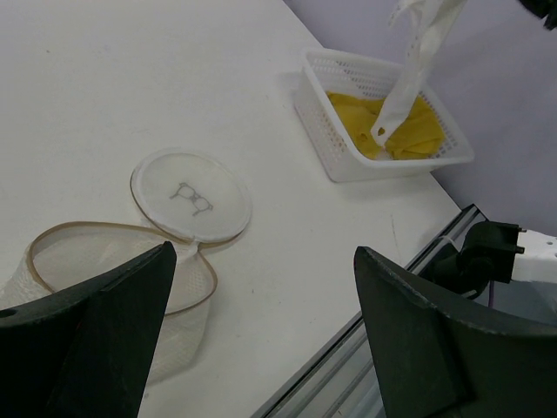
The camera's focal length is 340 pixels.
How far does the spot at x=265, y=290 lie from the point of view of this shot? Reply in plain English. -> The camera is 45 cm from the spot at x=265, y=290.
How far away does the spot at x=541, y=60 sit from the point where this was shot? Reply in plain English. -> That's 61 cm.
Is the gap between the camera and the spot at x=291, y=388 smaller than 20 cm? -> Nope.
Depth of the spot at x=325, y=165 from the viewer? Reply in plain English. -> It's roughly 61 cm from the lens.
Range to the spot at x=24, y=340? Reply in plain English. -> About 6 cm from the camera.
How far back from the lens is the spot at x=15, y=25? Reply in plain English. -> Somewhere near 48 cm.
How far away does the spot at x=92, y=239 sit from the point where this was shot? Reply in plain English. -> Approximately 33 cm.
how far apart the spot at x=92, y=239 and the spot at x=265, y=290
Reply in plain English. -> Estimated: 22 cm.
